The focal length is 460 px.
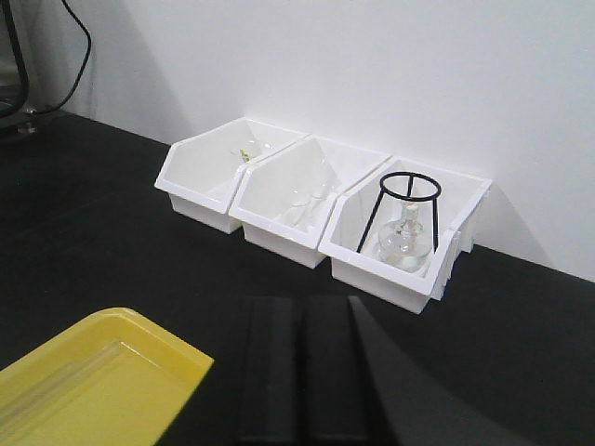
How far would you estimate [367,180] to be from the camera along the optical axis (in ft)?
2.146

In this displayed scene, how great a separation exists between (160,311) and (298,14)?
497 mm

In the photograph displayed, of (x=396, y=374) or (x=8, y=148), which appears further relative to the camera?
(x=8, y=148)

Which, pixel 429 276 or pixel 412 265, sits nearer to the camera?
pixel 429 276

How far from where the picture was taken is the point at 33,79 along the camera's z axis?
1045 mm

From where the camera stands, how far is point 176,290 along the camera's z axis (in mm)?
605

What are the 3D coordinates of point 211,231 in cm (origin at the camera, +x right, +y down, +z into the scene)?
(-13.7, 3.7, 72.9)

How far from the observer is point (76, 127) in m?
1.122

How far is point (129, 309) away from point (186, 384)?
0.115 meters

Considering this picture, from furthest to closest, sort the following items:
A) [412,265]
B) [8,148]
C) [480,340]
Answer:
[8,148] > [412,265] > [480,340]

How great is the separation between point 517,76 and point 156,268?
546mm

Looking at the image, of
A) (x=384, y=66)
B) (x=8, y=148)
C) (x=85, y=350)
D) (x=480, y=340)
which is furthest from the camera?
(x=8, y=148)

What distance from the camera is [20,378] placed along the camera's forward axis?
1.484ft

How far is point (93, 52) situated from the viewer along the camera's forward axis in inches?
41.46

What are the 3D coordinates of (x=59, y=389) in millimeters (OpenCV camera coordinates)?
(-242, 184, 469)

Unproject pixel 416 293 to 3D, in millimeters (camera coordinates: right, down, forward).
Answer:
(143, 102, 555)

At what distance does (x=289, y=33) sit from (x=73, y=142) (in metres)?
0.581

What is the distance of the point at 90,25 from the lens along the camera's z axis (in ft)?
3.349

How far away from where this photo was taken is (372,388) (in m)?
0.078

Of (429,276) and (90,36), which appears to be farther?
(90,36)

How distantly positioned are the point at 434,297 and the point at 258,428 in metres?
0.558

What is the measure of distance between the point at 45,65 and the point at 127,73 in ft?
1.024

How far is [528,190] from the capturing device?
0.646 meters
